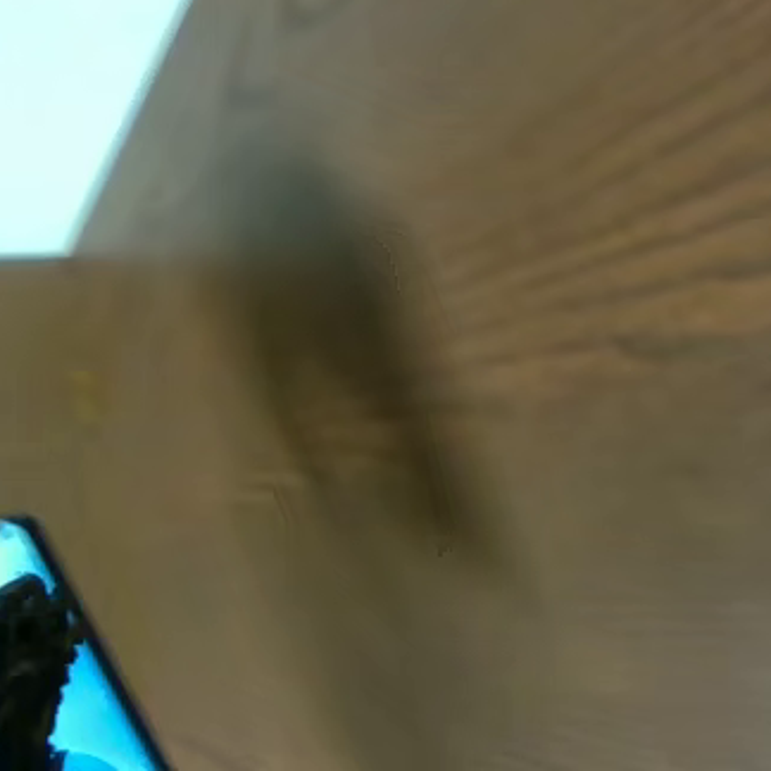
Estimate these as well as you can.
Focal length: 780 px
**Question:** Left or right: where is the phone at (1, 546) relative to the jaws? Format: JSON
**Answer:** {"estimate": "left"}

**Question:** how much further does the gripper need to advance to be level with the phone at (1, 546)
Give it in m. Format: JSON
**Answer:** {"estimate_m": 0.137}

